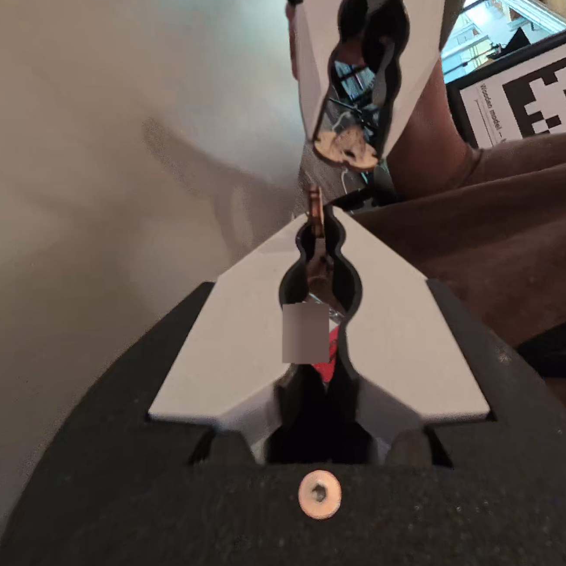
Q: Which is closest to the camera between the point at (471,378) and the point at (522,7)?
A: Going with the point at (471,378).
Q: What depth does the camera see the point at (285,181) at?
A: Maybe 318 mm.
Q: How far from the point at (471,378) is the point at (285,181)?
A: Straight line: 277 mm.
Q: Is the point at (495,374) nearer the camera than the point at (18,159), or is it the reverse?
A: The point at (495,374) sits closer.
Q: Estimate depth: the point at (536,413).
A: Close to 62 mm.
